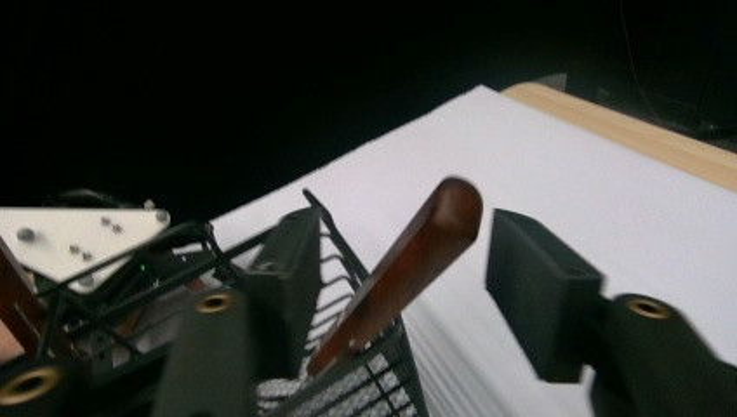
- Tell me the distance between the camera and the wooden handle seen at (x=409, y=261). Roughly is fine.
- Depth: 8 centimeters.
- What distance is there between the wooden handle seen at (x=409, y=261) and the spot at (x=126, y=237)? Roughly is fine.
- roughly 20 centimeters
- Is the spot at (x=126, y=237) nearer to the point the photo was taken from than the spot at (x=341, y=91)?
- Yes.
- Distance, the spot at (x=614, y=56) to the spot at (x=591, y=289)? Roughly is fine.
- About 156 centimeters apart.
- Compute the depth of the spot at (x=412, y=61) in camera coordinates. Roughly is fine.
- 108 centimeters, roughly.
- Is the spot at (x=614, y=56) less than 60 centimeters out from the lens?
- No.
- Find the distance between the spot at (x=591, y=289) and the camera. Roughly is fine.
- Roughly 7 centimeters.
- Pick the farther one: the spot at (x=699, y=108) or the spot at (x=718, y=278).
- I'd go with the spot at (x=699, y=108).
